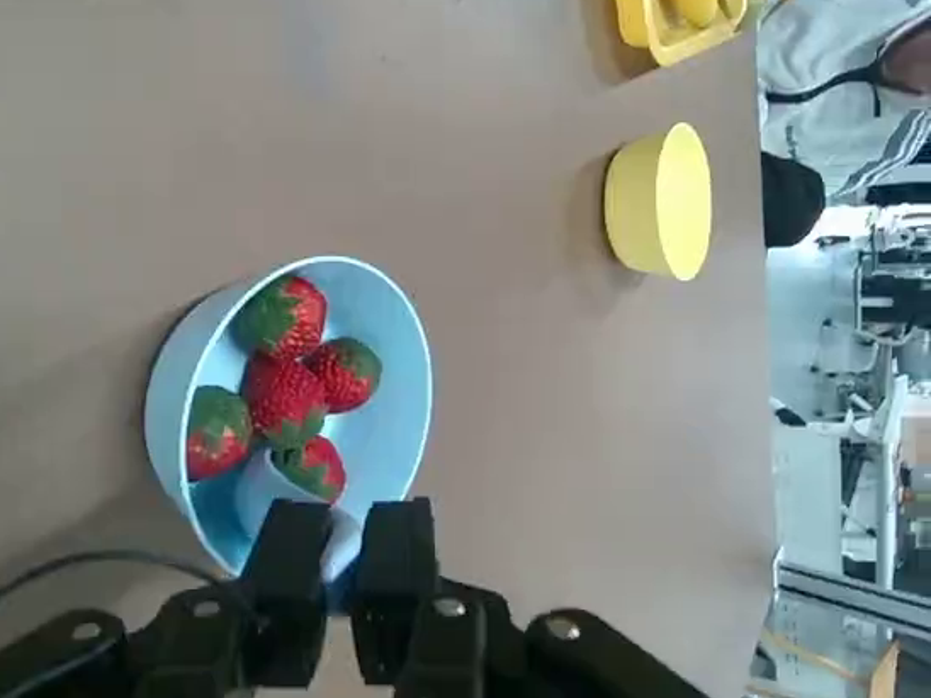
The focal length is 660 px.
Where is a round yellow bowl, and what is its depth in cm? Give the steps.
Pixel: (656, 202)
Endpoints: (658, 135), (658, 274)
Size in the image = 274 − 135 = 139 px
Actual size ≈ 10.1 cm
Depth = focal length × actual size / size in the image = 660 × 10.1 / 139 = 48.0 cm
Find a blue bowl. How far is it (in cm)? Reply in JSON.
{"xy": [378, 437], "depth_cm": 28.5}
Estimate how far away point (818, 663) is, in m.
3.08
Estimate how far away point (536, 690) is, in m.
0.10
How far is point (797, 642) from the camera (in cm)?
317.6
